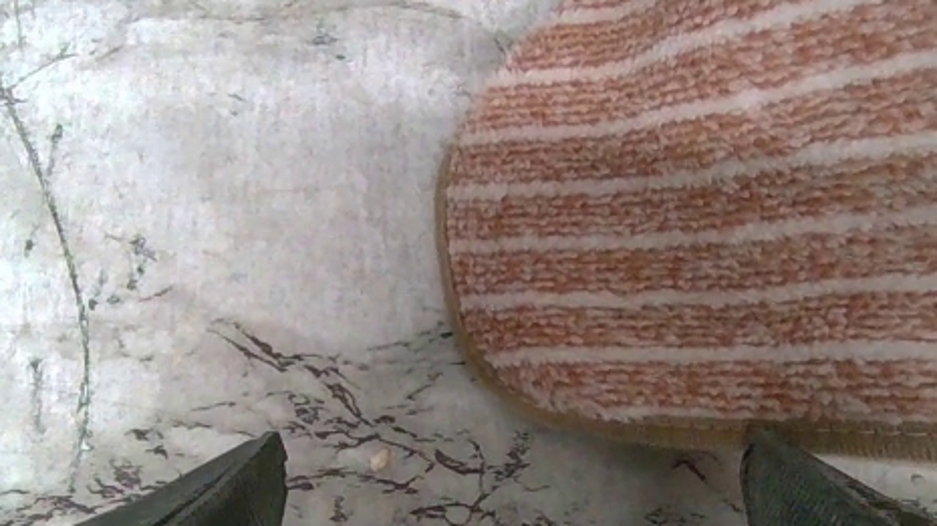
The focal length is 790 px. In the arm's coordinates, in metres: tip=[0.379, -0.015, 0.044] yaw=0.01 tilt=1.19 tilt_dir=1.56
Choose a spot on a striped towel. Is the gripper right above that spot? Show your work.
Striped towel: pixel (815, 174)
Where the gripper would land: (493, 488)
Gap right in the image ≈ 0.055 m
Gap up in the image ≈ 0.046 m
Image right, in the arm's axes = (cos(yaw), sin(yaw)) = (cos(0.01), sin(0.01)) = (1.000, 0.010)
Image up, in the arm's axes = (-sin(yaw), cos(yaw)) = (-0.010, 1.000)
Move = gap right · image right + gap up · image up = 0.055 · (1.000, 0.010) + 0.046 · (-0.010, 1.000) = (0.055, 0.047) m
Target = tip + move = (0.379, -0.015) + (0.055, 0.047) = (0.434, 0.032) m
Distance to move = √(0.055² + 0.047²) = 0.072 m
Lined up (within 0.02 m)? 0.072 ≥ 0.02, so no
